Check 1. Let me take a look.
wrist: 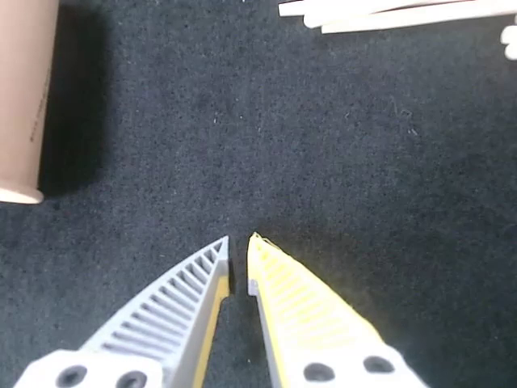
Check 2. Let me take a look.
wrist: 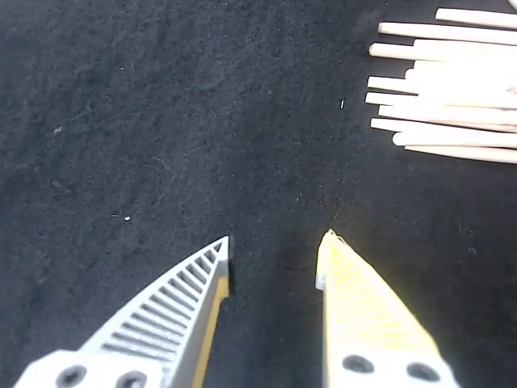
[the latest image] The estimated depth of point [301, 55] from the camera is 18.2 centimeters.
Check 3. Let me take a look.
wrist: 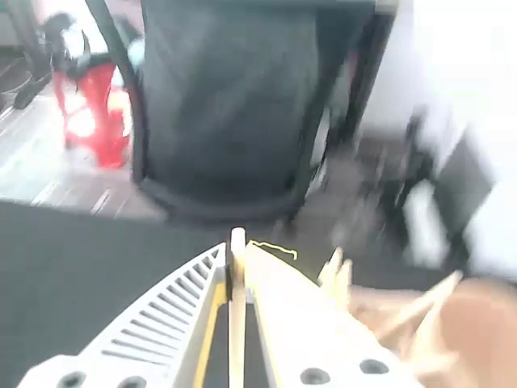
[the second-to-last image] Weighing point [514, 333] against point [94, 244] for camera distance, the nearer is point [514, 333].
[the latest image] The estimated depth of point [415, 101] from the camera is 146.1 centimeters.
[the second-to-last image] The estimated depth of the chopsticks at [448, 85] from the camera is 16.2 centimeters.
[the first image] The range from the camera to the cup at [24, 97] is 12.5 centimeters.
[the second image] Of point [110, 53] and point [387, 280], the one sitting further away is point [110, 53].
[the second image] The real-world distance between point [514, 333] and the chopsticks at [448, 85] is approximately 10.4 centimeters.
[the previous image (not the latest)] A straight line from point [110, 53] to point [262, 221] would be 12.3 centimeters long.
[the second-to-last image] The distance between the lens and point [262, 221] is 16.2 centimeters.
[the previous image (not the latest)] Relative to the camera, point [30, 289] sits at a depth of 16.7 centimeters.
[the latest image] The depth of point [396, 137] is 161.5 centimeters.
